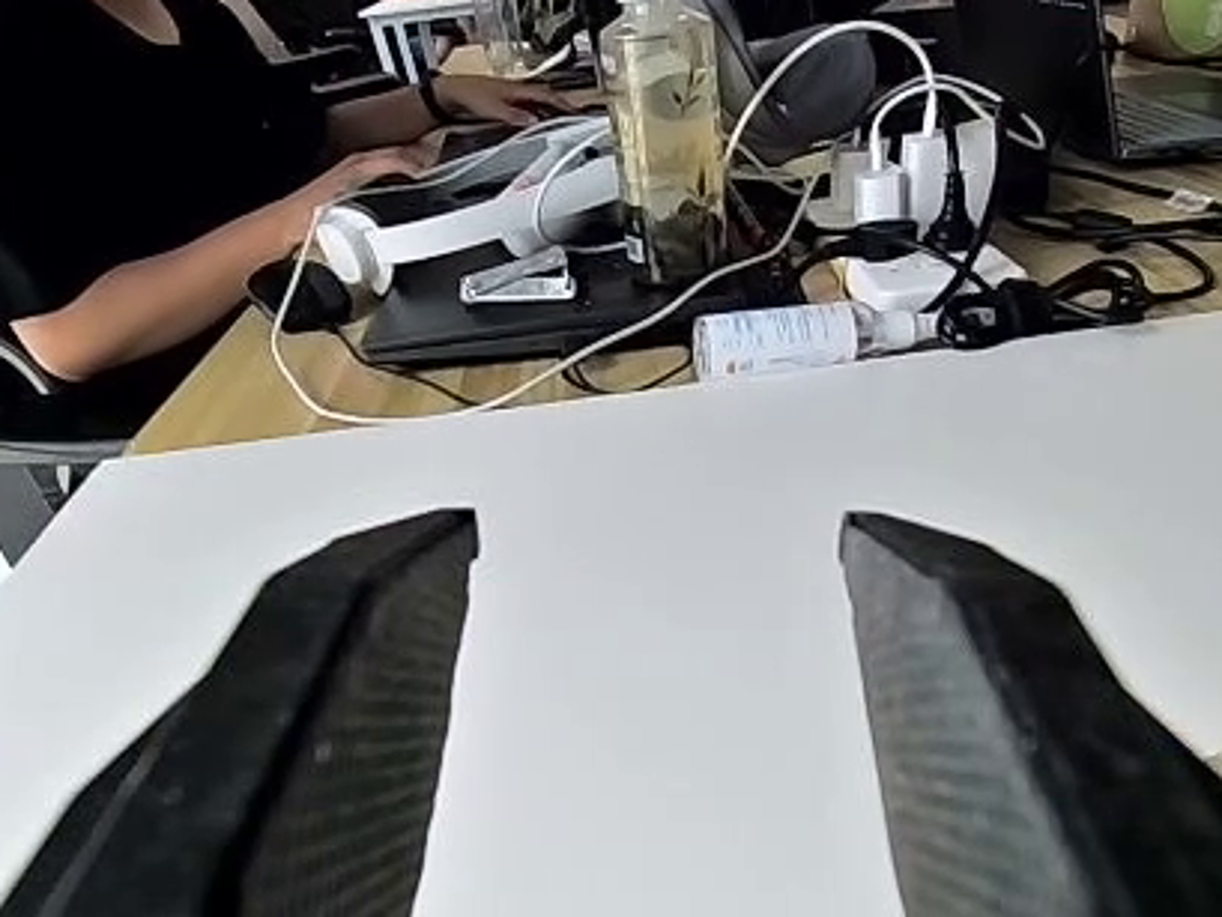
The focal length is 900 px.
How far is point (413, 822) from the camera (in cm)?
7.9
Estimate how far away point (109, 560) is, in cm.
42.2
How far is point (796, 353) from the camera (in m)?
0.498
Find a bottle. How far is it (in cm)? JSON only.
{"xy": [655, 52], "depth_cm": 51.3}
